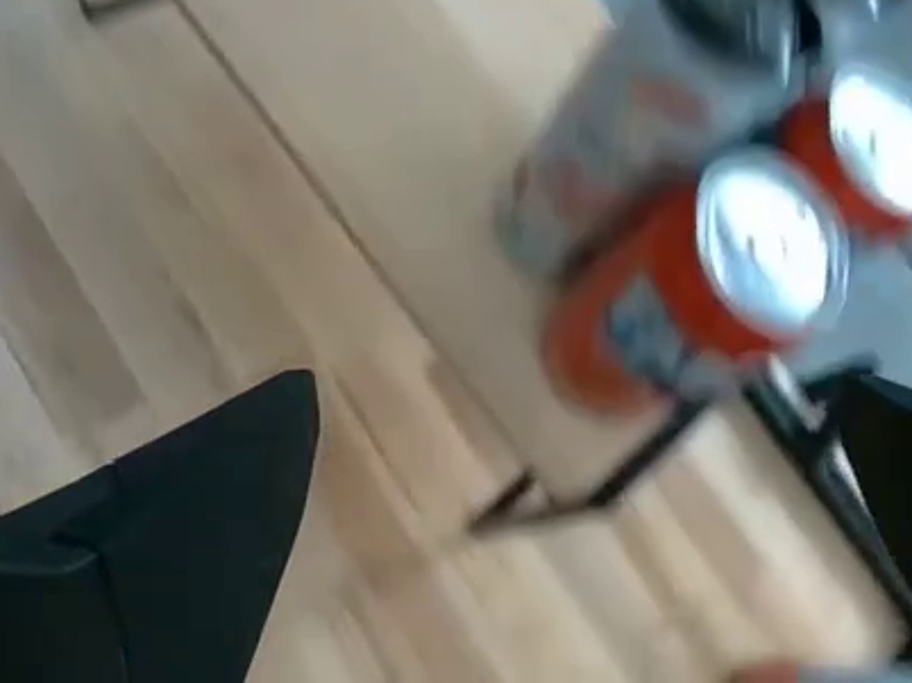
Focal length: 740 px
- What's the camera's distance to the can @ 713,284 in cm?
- 21.1 centimeters.
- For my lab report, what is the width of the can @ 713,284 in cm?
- 6.1 centimeters.
